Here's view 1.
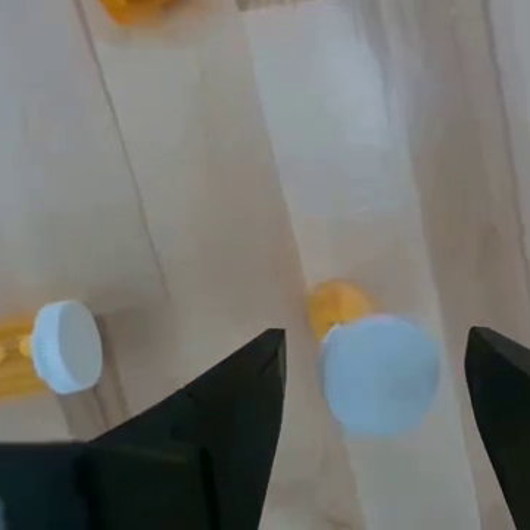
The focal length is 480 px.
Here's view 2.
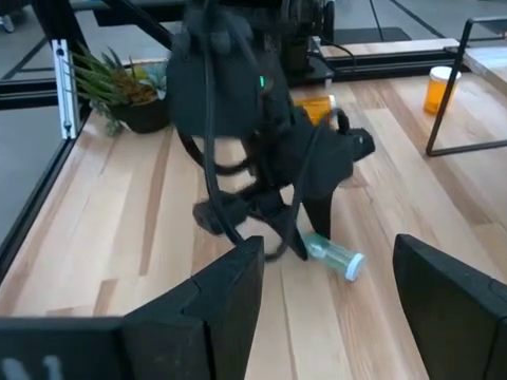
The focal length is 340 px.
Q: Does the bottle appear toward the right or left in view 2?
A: right
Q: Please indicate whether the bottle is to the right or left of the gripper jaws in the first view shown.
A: left
